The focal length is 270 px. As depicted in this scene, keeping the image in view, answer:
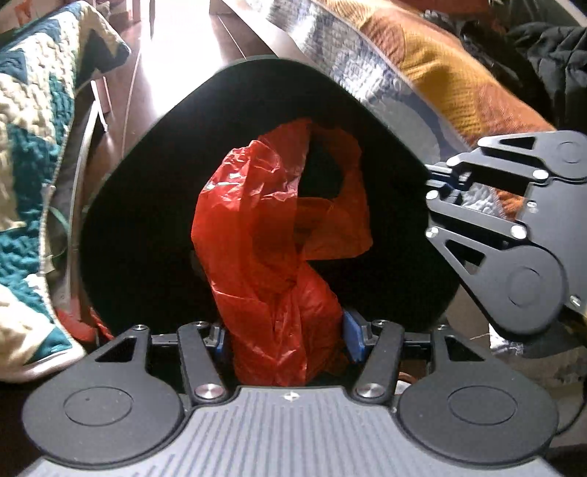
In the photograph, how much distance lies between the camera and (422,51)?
234 mm

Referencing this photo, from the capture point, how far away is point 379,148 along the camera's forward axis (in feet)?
0.547

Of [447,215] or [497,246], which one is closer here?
[497,246]

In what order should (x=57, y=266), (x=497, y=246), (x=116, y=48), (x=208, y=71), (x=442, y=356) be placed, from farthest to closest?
(x=208, y=71) → (x=116, y=48) → (x=57, y=266) → (x=497, y=246) → (x=442, y=356)

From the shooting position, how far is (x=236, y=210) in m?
0.109

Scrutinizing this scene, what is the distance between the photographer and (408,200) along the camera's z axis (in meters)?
0.174

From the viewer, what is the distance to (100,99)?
505 millimetres

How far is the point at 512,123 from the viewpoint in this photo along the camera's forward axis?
18.0cm

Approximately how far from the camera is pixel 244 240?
0.367 ft

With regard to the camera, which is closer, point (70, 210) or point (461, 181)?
point (461, 181)

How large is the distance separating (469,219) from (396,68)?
0.842ft

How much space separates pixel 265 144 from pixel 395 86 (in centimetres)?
25.1

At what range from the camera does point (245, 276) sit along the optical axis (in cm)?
11.2

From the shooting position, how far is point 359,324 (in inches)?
4.22

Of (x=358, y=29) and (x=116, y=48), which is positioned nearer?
(x=358, y=29)

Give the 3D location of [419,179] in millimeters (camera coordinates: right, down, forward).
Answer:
(83, -43, 160)

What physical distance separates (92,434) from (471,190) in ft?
1.044

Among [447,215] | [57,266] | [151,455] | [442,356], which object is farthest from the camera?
[57,266]

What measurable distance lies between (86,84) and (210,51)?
1.983 feet

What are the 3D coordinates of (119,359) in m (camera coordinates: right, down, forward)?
(-0.059, 0.039, 0.076)

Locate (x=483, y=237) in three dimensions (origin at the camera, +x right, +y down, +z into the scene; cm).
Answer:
(9.4, -0.4, 11.0)

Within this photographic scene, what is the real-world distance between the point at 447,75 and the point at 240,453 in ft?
1.122
